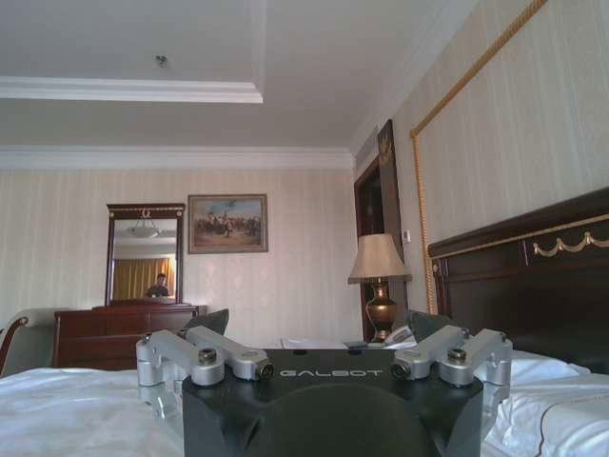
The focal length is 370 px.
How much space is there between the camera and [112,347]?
2.984 metres

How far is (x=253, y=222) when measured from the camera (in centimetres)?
376.7

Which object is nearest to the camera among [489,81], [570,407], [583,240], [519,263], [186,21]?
[570,407]

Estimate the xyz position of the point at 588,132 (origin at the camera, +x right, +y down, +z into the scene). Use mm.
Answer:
(909, -312, 1173)

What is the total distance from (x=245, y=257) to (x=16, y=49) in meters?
2.339

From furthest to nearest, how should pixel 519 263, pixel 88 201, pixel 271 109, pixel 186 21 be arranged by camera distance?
pixel 88 201 > pixel 271 109 > pixel 186 21 > pixel 519 263

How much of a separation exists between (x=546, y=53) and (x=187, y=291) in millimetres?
3223

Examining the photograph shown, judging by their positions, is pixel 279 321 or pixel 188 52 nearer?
pixel 188 52

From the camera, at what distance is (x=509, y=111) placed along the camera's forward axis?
60.67 inches

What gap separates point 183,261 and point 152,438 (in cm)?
292.0

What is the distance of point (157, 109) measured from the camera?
3.029 meters

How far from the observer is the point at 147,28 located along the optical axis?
2298 mm

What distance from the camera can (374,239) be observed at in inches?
98.86

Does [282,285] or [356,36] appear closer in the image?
[356,36]

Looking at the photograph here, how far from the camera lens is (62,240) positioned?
11.579 feet

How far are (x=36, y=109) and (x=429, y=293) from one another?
3.251 m

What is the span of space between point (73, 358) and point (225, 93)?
95.24 inches

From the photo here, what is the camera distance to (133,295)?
348.7cm

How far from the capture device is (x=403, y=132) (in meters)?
2.633

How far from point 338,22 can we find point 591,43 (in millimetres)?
1376

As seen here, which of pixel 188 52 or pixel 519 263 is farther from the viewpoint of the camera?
pixel 188 52

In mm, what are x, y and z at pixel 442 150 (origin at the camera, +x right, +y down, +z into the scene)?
(796, -454, 2103)

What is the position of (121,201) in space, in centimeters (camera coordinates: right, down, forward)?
(-176.7, -29.6, 366.2)
